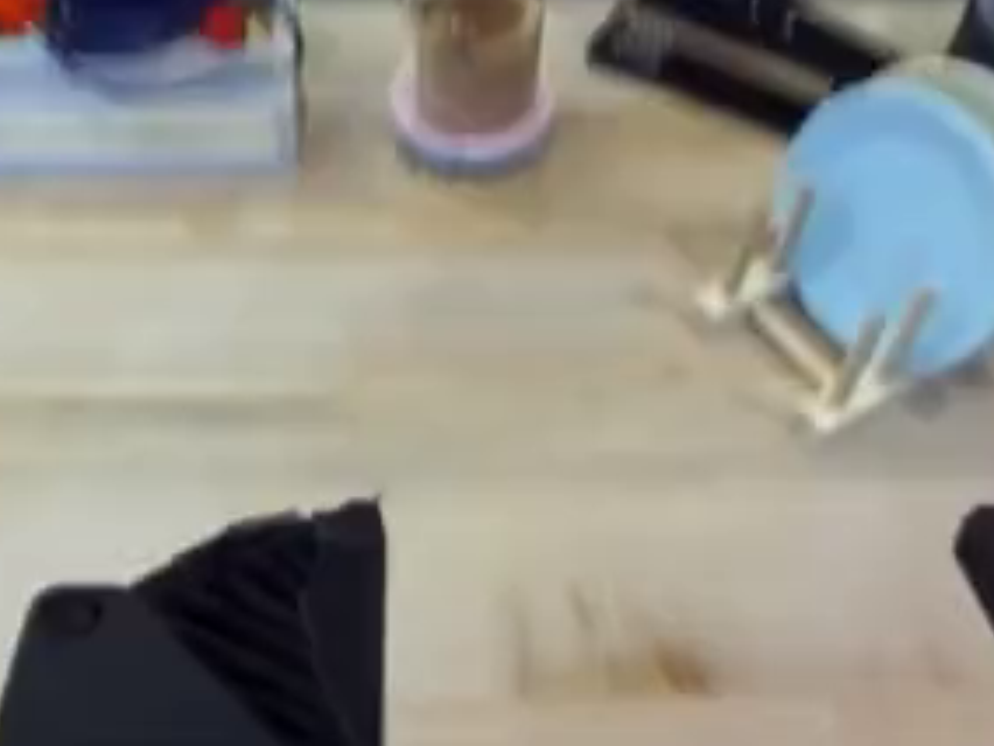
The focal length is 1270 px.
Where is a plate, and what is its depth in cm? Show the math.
Pixel: (911, 229)
Edge pixels: (876, 83), (933, 371)
Size in the image = √((933 − 876)² + (371 − 83)²) = 294 px
Actual size ≈ 11.4 cm
Distance = focal length × actual size / size in the image = 1270 × 11.4 / 294 = 49.2 cm
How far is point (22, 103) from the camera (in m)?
0.62
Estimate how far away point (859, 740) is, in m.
0.45
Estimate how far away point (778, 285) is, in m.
0.55
